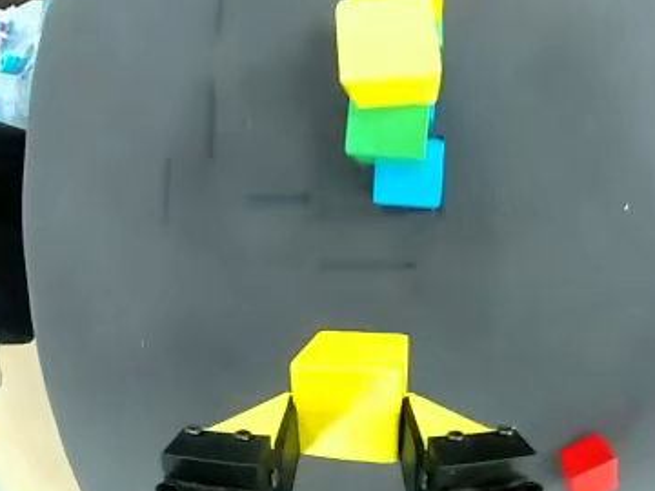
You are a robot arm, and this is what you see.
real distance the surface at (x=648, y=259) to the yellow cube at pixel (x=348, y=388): 7.5 in.
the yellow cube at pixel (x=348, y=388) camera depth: 4.0 in.
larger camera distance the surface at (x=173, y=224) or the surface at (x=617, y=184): The surface at (x=173, y=224).
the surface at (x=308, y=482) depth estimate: 8.8 in.
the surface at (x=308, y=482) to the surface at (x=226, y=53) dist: 11.2 in.
